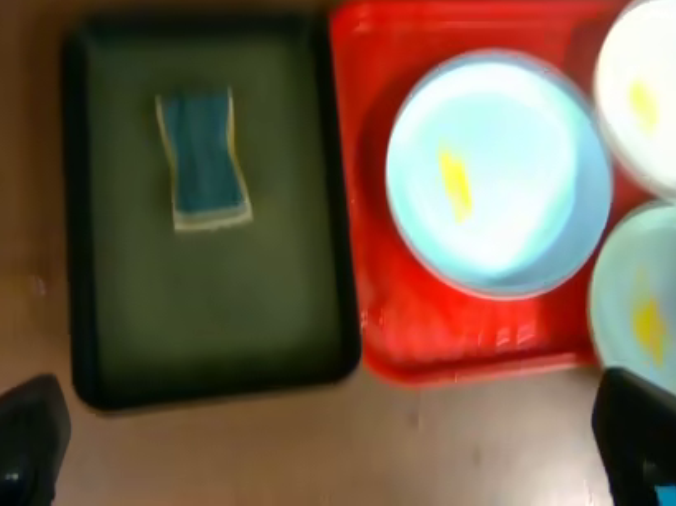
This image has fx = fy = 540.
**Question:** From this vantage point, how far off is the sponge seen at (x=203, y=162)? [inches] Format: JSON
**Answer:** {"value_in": 14.9}

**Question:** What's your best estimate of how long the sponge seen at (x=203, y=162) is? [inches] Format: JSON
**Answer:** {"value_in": 3.9}

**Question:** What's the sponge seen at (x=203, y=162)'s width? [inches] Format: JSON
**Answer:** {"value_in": 1.8}

